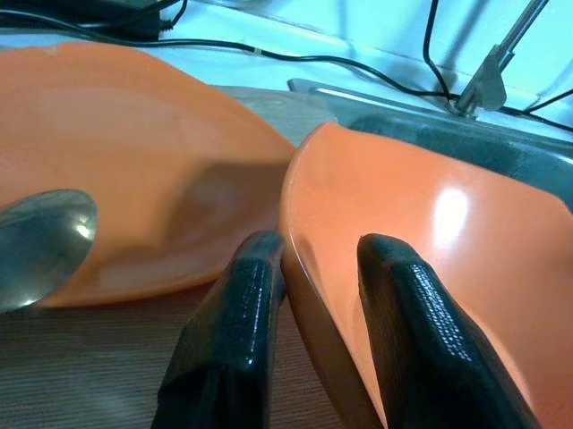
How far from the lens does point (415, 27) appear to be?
1.562ft

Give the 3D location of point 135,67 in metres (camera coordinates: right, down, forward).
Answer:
(-0.121, -0.117, 0.282)

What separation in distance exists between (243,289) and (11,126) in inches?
8.13

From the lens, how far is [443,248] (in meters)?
0.21

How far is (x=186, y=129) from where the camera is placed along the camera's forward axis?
0.25m

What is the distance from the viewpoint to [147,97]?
26.7cm

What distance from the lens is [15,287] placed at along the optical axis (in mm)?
132

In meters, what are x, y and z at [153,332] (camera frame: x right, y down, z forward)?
(-0.053, 0.045, 0.141)

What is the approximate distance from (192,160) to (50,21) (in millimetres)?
210

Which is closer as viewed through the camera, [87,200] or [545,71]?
[87,200]

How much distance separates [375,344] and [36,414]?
0.11m

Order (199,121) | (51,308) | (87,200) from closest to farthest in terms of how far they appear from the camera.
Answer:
(51,308) → (87,200) → (199,121)

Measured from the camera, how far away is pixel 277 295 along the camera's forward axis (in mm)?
78

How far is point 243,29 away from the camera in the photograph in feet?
1.40

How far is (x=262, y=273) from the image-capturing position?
2.97 inches

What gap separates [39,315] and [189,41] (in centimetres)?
33.3

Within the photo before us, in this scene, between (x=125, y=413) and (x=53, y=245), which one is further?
(x=53, y=245)

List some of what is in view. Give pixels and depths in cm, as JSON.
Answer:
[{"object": "metal spoon", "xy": [44, 237], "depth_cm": 14.8}]
